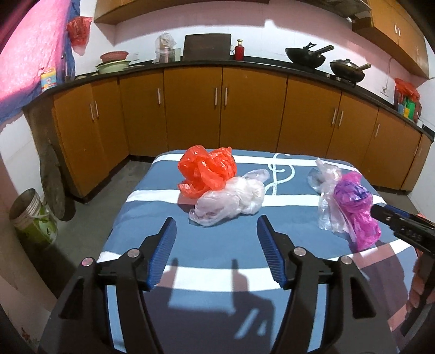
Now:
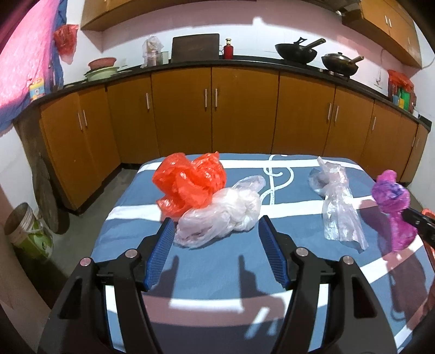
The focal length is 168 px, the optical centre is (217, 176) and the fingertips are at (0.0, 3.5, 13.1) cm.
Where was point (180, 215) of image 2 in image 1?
[198, 196]
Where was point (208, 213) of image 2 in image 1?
[223, 194]
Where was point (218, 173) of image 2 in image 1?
[230, 164]
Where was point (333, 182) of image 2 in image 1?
[328, 181]
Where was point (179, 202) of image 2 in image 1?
[199, 185]
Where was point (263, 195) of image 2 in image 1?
[267, 187]
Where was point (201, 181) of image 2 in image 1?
[217, 169]
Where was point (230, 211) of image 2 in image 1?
[240, 196]
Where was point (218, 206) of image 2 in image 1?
[231, 190]
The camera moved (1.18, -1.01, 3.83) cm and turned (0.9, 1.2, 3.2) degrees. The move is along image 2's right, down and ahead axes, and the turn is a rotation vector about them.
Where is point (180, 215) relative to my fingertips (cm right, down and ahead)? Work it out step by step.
Match in image 1: (198, 196)
Lens distortion: small
Corrected for the turn = (198, 196) rotated by (-0.9, -1.2, -3.2) degrees = (196, 200)
Shift in x = 196 - 180 = 16 px
Pixels from centre = 196 - 217 = -21 px
Depth = (focal length * move right - pixels from centre * move ahead) / shift = (168 * 1.18 - (-21) * 3.83) / 16 = (198.24 - (-80.43)) / 16 = 278.67 / 16 = 17.4 cm
Right of the camera: about -4.0 cm
Down from the camera: about 4.2 cm
From the fingertips = (right, down, depth) - fingertips = (-4.0, 4.2, 17.4) - (0.0, 3.5, 13.1) = (-4.0, 0.7, 4.3) cm
Between the fingers? no
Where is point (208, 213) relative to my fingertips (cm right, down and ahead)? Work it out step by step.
Match in image 1: (223, 194)
Lens distortion: small
Corrected for the turn = (223, 194) rotated by (-0.9, -1.2, -3.2) degrees = (221, 196)
Shift in y = 196 - 213 = -17 px
Pixels from centre = 196 - 176 = 20 px
Depth = (focal length * move down - pixels from centre * move ahead) / shift = (168 * (-1.01) - 20 * 3.83) / (-17) = (-169.68 - 76.6) / (-17) = -246.28 / (-17) = 14.5 cm
Right of the camera = (x - centre x) * depth / focal length = (208 - 217) * 14.5 / 168 = -0.8 cm
Down from the camera = (y - centre y) * depth / focal length = (213 - 176) * 14.5 / 168 = 3.2 cm
From the fingertips = (right, down, depth) - fingertips = (-0.8, 3.2, 14.5) - (0.0, 3.5, 13.1) = (-0.8, -0.3, 1.4) cm
Between the fingers? maybe
